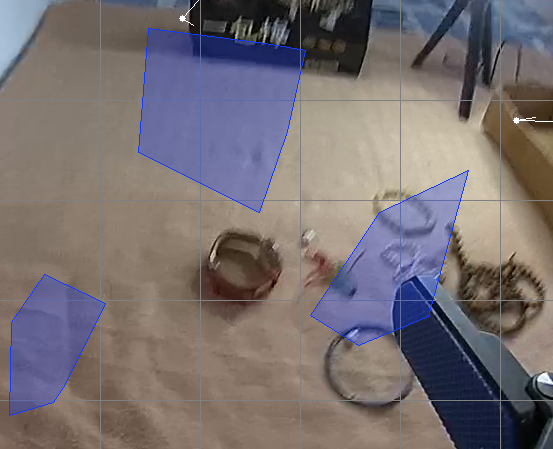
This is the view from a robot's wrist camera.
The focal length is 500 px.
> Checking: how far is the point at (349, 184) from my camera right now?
Roughly 19.7 in.
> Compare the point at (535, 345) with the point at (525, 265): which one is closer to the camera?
The point at (535, 345).
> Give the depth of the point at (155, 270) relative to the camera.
Roughly 15.6 in.
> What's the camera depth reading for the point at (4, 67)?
Roughly 22.1 in.
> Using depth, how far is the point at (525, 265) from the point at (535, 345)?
Roughly 3.6 in.
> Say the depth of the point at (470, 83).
Roughly 24.1 in.
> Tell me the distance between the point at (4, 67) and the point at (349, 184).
Roughly 18.0 in.
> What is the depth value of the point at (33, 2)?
Roughly 23.6 in.
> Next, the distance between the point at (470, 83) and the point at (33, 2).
Roughly 24.3 in.
